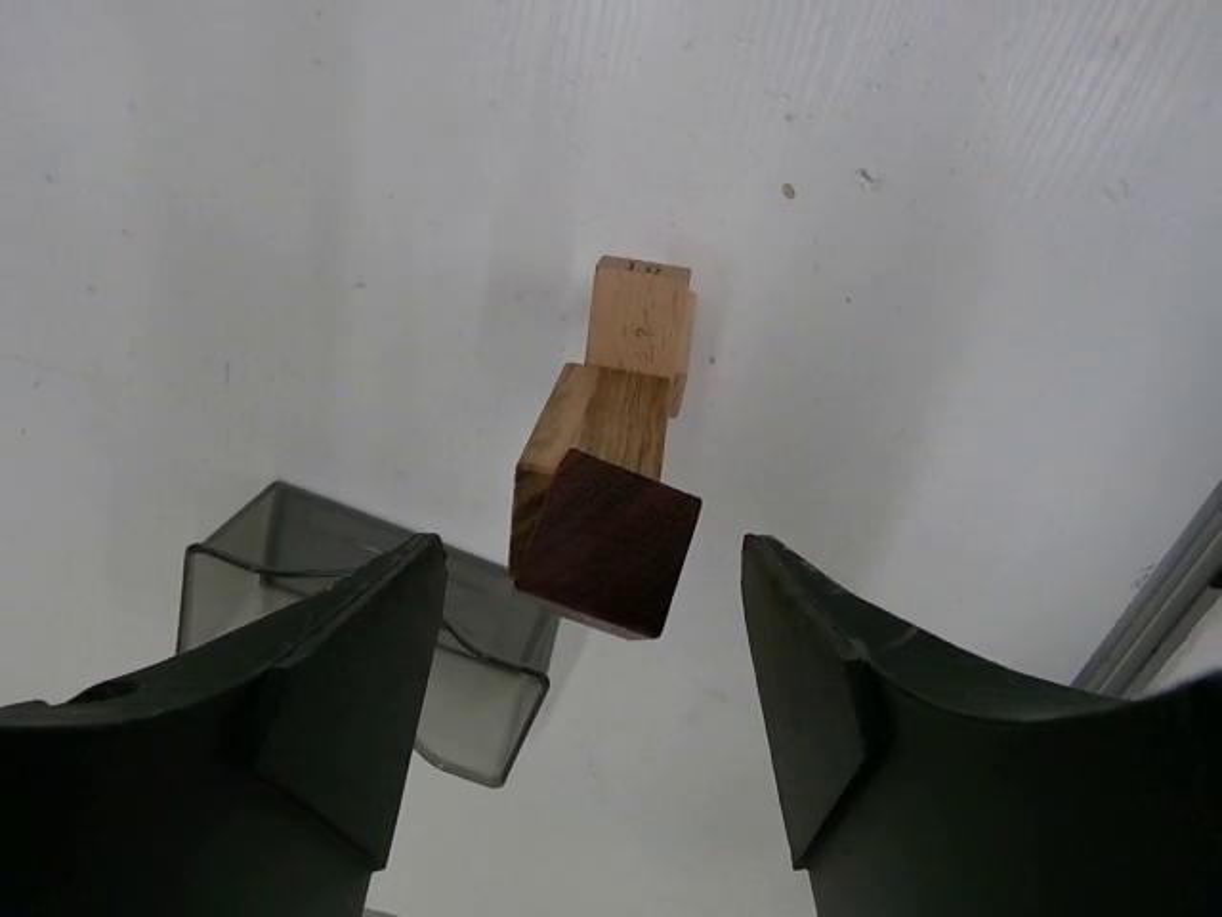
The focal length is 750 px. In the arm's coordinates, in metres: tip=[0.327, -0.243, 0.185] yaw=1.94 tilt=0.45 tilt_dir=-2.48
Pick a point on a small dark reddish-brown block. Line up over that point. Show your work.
Small dark reddish-brown block: at (613, 533)
Spot straight below the gripper: (587, 550)
Gap right in the image ≈ 0.006 m
Gap up in the image ≈ 0.007 m
Image right, in the arm's axes = (cos(yaw), sin(yaw)) = (cos(1.94), sin(1.94)) = (-0.361, 0.933)
Image up, in the arm's axes = (-sin(yaw), cos(yaw)) = (-0.933, -0.361)
Move = gap right × image right + gap up × image up = 0.006 × (-0.361, 0.933) + 0.007 × (-0.933, -0.361) = (-0.009, 0.003) m
Goal = tip + move = (0.327, -0.243) + (-0.009, 0.003) = (0.318, -0.240) m
Length of the move = √((-0.009)² + 0.003²) = 0.009 m
Lined up before the move (within 0.02 m)? 0.009 < 0.02, so yes
